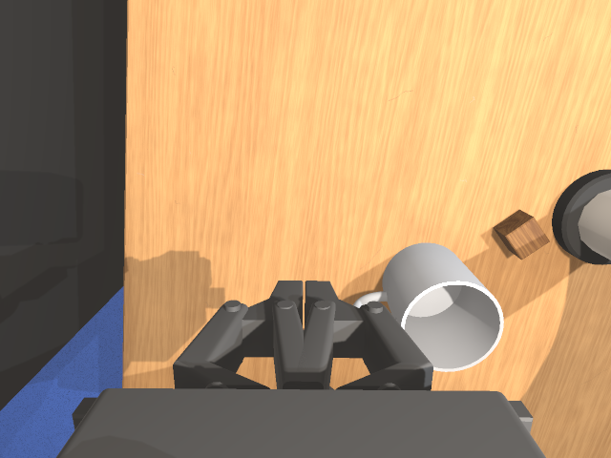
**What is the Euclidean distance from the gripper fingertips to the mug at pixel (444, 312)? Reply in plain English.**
Straight-line range from the fingertips to the mug at pixel (444, 312): 0.330 metres.

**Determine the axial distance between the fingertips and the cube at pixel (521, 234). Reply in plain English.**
Depth-wise, along the approach, the cube at pixel (521, 234) lies in front of the fingers by 0.236 metres.

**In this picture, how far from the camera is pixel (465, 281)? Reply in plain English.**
From the lens, pixel (465, 281) is about 0.337 metres away.

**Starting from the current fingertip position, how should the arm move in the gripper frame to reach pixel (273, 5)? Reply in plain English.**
The displacement from the fingertips to pixel (273, 5) in the end-effector frame is 0.027 metres to the left, 0.141 metres up and 0.268 metres forward.

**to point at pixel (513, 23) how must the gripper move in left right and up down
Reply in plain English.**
The in-plane displacement between the gripper axis and pixel (513, 23) amounts to 0.178 metres to the right and 0.126 metres up.

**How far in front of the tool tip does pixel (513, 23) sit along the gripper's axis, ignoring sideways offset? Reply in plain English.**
The fingertips would draw level with pixel (513, 23) after a forward move of 0.266 metres.

